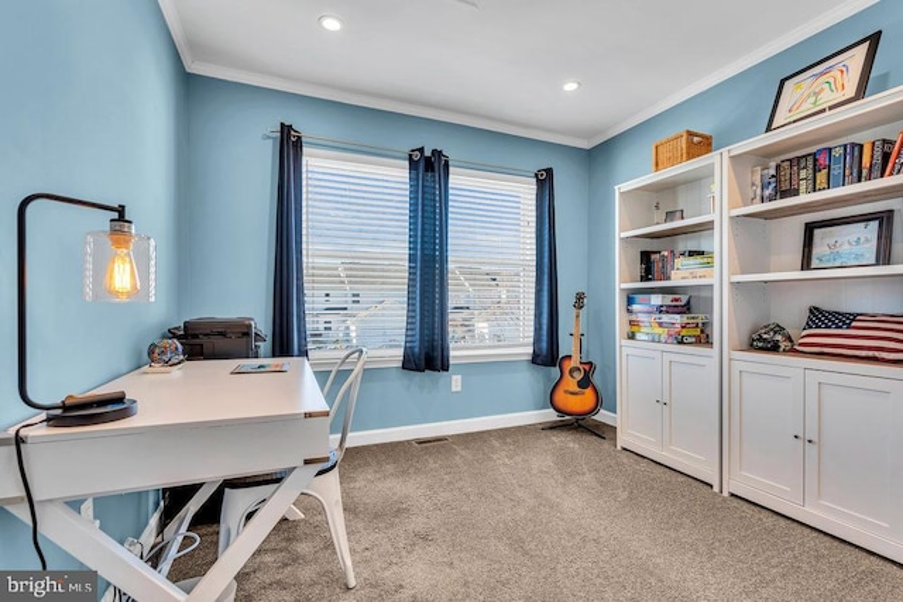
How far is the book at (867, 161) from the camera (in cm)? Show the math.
Edges: (868, 140), (865, 181)
Real size: about 18.1 cm
Size in pixels = sqrt((868 - 865)^2 + (181 - 140)^2) = 41 px
Focal length: about 430 px
Distance = focal length * real size / size in pixels = 430 * 18.1 / 41 = 189.8 cm
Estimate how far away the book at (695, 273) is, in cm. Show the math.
Edges: (671, 274), (714, 273)
Real size: about 26.6 cm
Size in pixels = sqrt((714 - 671)^2 + (274 - 273)^2) = 43 px
Distance = focal length * real size / size in pixels = 430 * 26.6 / 43 = 266.0 cm
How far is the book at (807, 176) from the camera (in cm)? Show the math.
Edges: (806, 154), (805, 194)
Real size: about 19.7 cm
Size in pixels = sqrt((806 - 805)^2 + (194 - 154)^2) = 40 px
Distance = focal length * real size / size in pixels = 430 * 19.7 / 40 = 211.8 cm
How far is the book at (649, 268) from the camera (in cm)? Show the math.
Edges: (649, 250), (649, 281)
Real size: about 22.3 cm
Size in pixels = 281 - 250 = 31 px
Distance = focal length * real size / size in pixels = 430 * 22.3 / 31 = 309.3 cm
